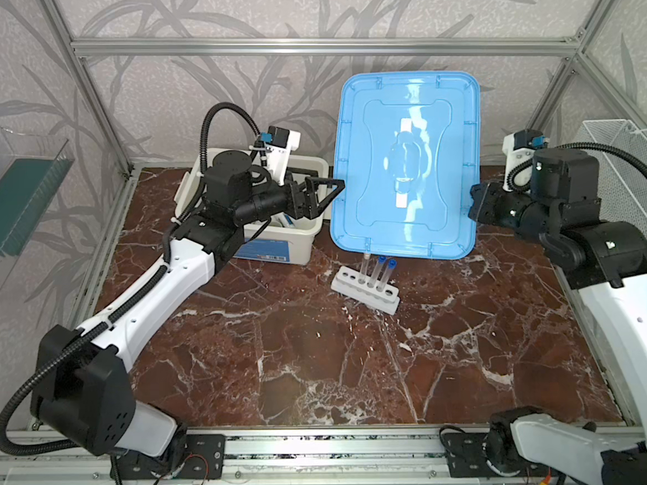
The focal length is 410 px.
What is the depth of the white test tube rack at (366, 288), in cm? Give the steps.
Edges: (332, 274), (400, 303)
Physical span ~ 16.5 cm
Span in the image = sqrt((400 - 332)**2 + (303 - 274)**2) = 74 px
Depth = focal length * physical span / span in the image = 410 * 16.5 / 74 = 91.4 cm
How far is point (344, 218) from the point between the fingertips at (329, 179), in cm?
7.9
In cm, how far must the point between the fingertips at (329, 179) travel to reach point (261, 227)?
14.9
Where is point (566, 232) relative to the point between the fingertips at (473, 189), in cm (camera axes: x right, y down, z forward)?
0.9, 5.7, -23.6
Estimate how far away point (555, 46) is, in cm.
97.1
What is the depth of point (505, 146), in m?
0.62
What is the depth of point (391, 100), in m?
0.77
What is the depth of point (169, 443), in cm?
64.7
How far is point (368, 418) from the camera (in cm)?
80.8
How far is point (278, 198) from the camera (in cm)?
66.6
